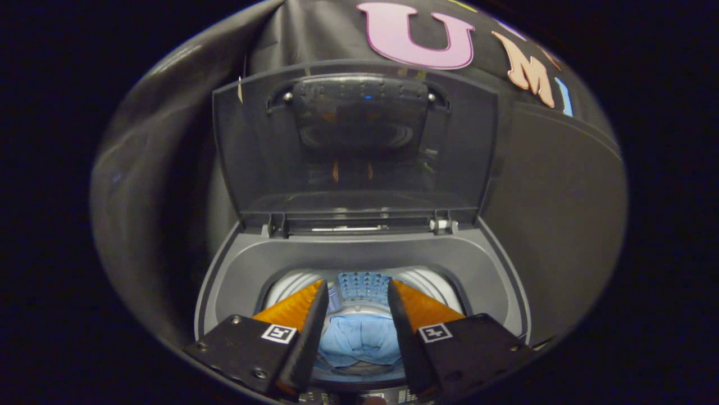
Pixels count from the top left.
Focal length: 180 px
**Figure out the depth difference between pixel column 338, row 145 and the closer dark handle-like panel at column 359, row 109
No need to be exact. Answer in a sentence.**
The front-to-back separation from the dark handle-like panel at column 359, row 109 back to pixel column 338, row 145 is 31 mm.

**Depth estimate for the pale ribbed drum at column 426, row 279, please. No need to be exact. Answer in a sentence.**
The camera sees the pale ribbed drum at column 426, row 279 at a depth of 240 mm.

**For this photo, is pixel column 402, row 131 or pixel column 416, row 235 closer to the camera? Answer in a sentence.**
Between pixel column 402, row 131 and pixel column 416, row 235, the lens is nearest to pixel column 402, row 131.

